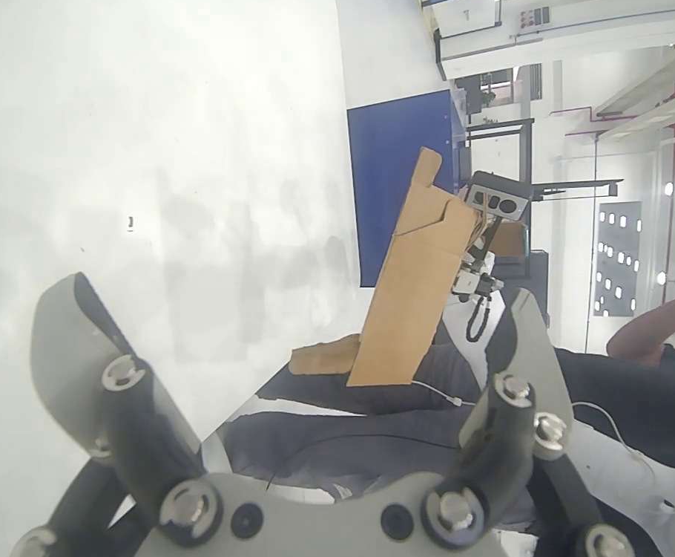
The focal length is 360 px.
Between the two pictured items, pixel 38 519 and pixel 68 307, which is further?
pixel 38 519

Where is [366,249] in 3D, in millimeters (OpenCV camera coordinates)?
(63, -63, 769)

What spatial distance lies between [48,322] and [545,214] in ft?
22.68

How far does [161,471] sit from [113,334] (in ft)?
0.13

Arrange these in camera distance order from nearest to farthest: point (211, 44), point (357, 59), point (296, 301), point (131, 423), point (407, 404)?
point (131, 423), point (211, 44), point (296, 301), point (407, 404), point (357, 59)

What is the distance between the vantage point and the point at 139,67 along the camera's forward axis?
269 mm

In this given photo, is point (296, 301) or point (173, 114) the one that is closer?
point (173, 114)

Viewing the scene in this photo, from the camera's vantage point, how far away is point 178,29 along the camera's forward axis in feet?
1.00

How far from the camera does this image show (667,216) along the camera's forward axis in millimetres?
5761

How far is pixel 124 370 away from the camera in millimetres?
81

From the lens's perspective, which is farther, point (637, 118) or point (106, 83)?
point (637, 118)

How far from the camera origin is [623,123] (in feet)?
20.18

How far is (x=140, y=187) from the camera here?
0.893 ft

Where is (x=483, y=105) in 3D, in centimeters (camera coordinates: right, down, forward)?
(263.3, -309.7, 635.0)

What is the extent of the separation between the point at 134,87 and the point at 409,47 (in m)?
4.83

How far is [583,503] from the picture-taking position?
0.241ft

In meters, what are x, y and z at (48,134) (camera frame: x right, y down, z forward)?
(-0.181, -0.090, 0.208)

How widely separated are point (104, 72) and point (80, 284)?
23.0 centimetres

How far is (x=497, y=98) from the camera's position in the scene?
249.37 inches

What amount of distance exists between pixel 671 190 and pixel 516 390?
26.440ft

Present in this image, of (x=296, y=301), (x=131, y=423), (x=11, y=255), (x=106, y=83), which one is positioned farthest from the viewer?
(x=296, y=301)

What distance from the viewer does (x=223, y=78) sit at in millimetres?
362

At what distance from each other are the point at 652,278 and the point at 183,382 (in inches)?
298.16
